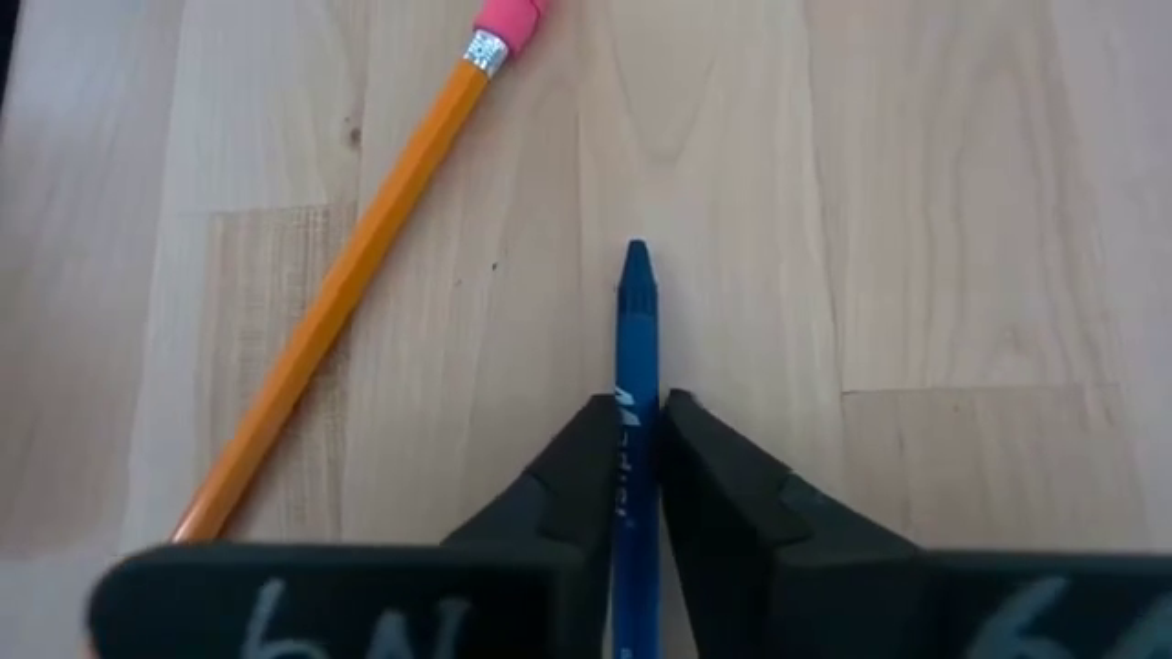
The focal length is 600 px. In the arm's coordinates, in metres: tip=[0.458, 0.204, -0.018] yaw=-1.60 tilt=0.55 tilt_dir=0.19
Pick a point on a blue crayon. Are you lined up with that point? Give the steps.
Blue crayon: at (638, 339)
Spot straight below the gripper: (643, 429)
Gap right in the image: about 0.000 m
Gap up in the image: about 0.013 m
Image right, in the arm's axes = (cos(yaw), sin(yaw)) = (cos(-1.60), sin(-1.60)) = (-0.029, -1.000)
Image up, in the arm's axes = (-sin(yaw), cos(yaw)) = (1.000, -0.029)
Move = gap right * image right + gap up * image up = 0.000 * (-0.029, -1.000) + 0.013 * (1.000, -0.029) = (0.013, 0.000) m
Goal = tip + move = (0.458, 0.204) + (0.013, 0.000) = (0.471, 0.204) m
Length of the move = sqrt(0.013^2 + 0.000^2) = 0.013 m
Lined up (within 0.02 m)? 0.013 < 0.02, so yes
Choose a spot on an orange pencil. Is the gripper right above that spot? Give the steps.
Orange pencil: at (348, 291)
Spot straight below the gripper: (643, 429)
Gap right in the image: about -0.050 m
Gap up in the image: about 0.023 m
Image right, in the arm's axes = (cos(yaw), sin(yaw)) = (cos(-1.60), sin(-1.60)) = (-0.029, -1.000)
Image up, in the arm's axes = (-sin(yaw), cos(yaw)) = (1.000, -0.029)
Move = gap right * image right + gap up * image up = -0.050 * (-0.029, -1.000) + 0.023 * (1.000, -0.029) = (0.024, 0.049) m
Goal = tip + move = (0.458, 0.204) + (0.024, 0.049) = (0.482, 0.253) m
Length of the move = sqrt(0.024^2 + 0.049^2) = 0.055 m
Lined up (within 0.02 m)? 0.055 >= 0.02, so no
